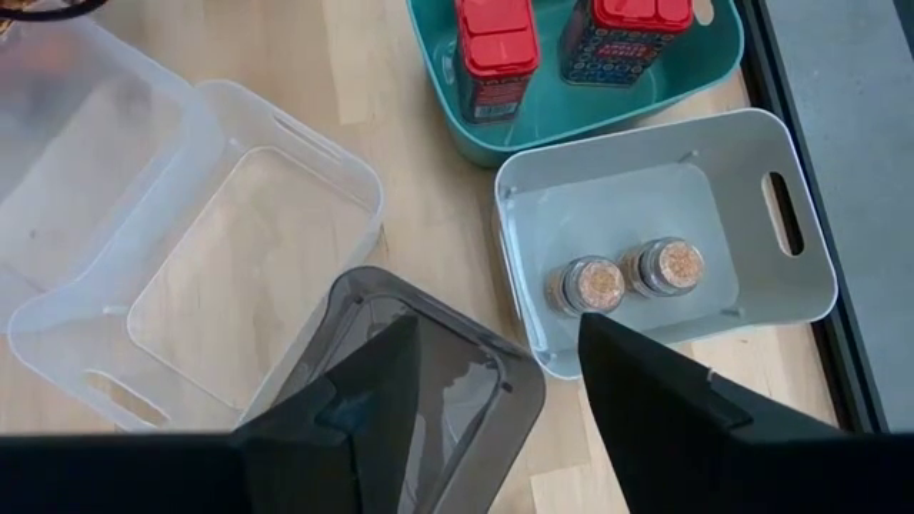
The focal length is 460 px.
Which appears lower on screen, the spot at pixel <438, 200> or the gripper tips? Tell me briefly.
In the picture, the gripper tips appear lower than the spot at pixel <438, 200>.
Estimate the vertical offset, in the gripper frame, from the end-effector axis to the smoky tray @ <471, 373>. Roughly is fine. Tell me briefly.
The gripper should go 14 cm down.
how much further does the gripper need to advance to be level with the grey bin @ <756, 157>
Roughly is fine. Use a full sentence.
Moving straight along its axis, the tool tip reaches the level of the grey bin @ <756, 157> after 23 cm.
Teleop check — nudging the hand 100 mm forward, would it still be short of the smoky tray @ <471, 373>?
Yes.
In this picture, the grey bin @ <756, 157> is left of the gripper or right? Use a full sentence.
To center on the grey bin @ <756, 157>, the arm must translate right.
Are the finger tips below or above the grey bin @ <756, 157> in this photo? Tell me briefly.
The finger tips appear below the grey bin @ <756, 157> in the photo.
